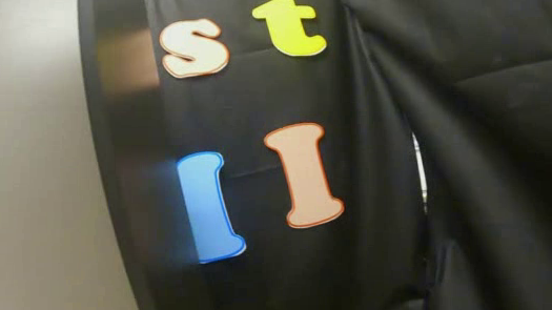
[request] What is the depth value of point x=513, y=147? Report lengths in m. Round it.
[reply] 0.55 meters
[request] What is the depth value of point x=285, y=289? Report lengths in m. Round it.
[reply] 0.81 meters
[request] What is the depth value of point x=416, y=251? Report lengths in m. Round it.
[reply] 0.84 meters
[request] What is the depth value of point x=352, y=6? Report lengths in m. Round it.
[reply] 1.00 meters
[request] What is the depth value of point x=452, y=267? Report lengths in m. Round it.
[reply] 0.75 meters
